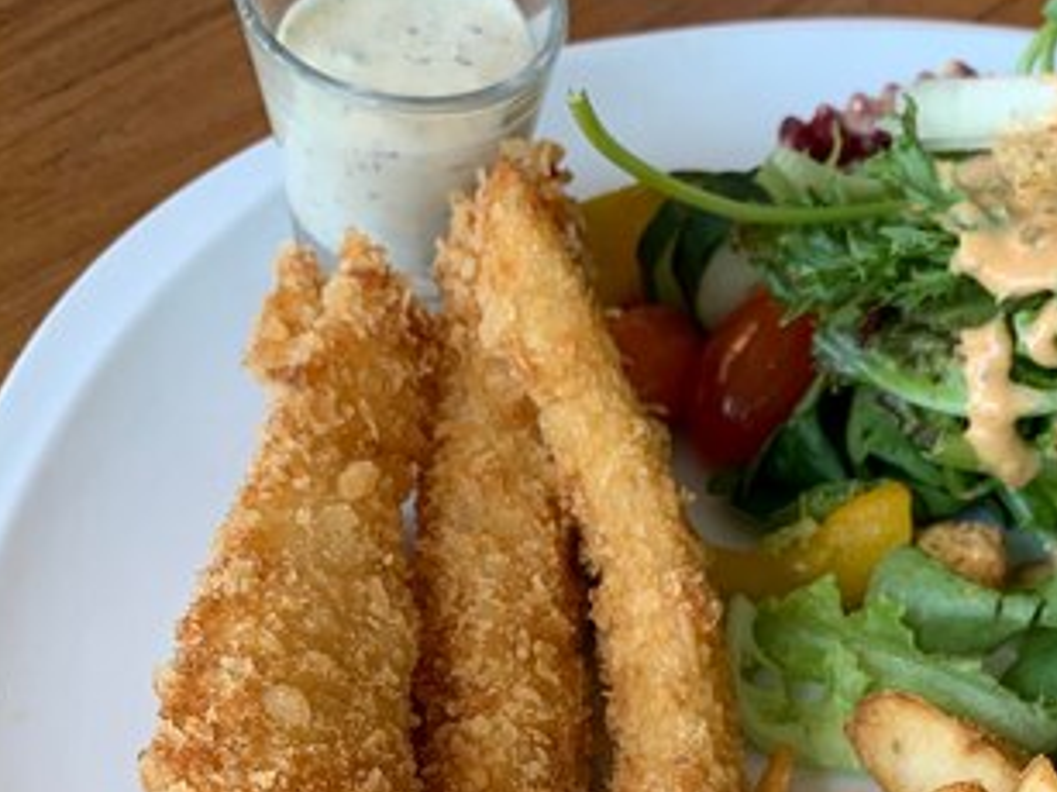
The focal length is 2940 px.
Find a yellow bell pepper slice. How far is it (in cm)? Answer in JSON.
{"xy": [821, 549], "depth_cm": 43.0}
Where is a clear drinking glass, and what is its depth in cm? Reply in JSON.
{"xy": [394, 53], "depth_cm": 44.6}
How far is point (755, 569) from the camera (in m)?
0.431
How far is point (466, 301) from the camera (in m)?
0.422
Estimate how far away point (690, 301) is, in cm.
47.1
